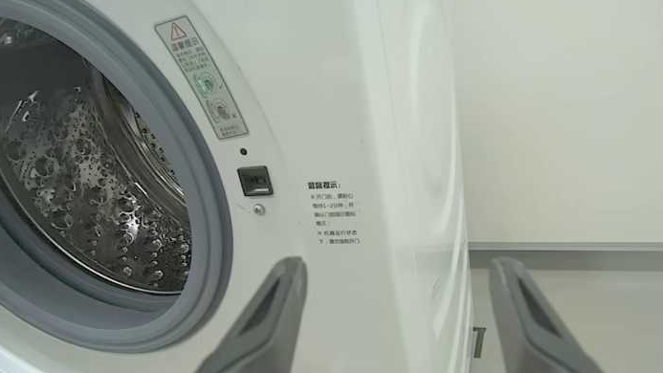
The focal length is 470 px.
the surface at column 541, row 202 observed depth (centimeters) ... 85.0
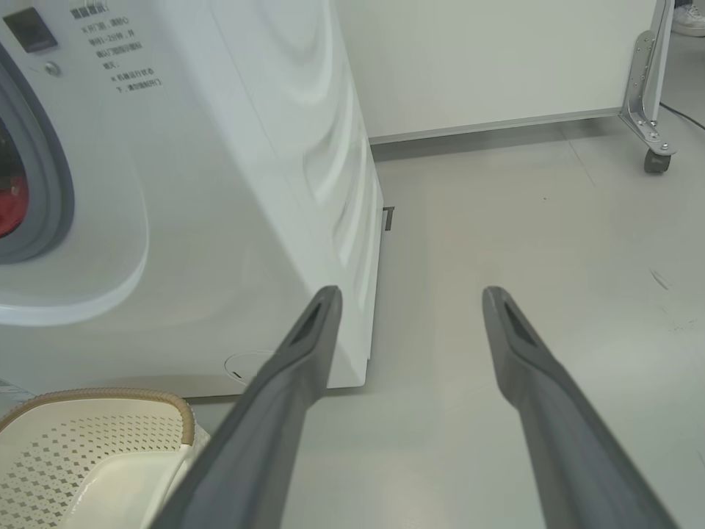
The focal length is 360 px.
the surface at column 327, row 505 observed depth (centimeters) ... 40.6
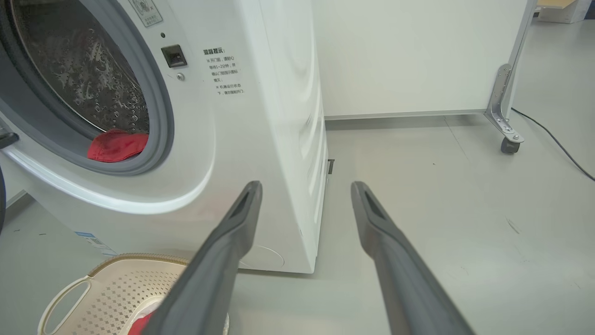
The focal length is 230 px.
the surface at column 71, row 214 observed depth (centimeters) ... 45.6
